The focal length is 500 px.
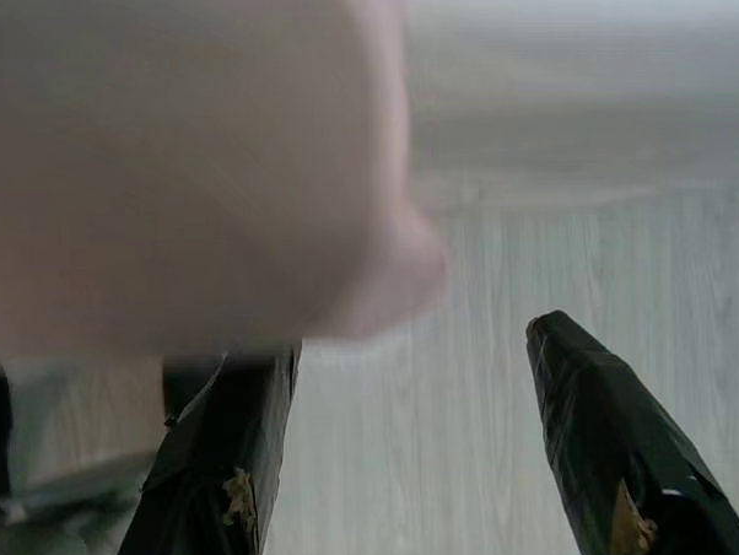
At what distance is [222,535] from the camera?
0.211 ft

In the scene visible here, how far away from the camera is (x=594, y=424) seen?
74 millimetres

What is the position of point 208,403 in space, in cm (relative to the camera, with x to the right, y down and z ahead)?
(-2.3, 1.8, 7.0)

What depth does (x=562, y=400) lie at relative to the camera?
8.6cm

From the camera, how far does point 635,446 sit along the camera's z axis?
6.5 cm

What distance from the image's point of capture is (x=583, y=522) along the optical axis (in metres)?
0.076

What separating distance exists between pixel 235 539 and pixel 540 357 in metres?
0.060

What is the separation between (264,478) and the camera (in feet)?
0.240

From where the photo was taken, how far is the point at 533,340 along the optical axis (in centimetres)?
9.8

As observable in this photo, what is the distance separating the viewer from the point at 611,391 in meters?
0.072

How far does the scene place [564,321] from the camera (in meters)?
0.092

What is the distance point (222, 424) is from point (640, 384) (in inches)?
2.37

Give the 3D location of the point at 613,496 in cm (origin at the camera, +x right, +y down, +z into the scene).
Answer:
(3.3, 3.0, 6.8)

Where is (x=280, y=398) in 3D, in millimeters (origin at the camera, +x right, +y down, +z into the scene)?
(-15, 20, 83)
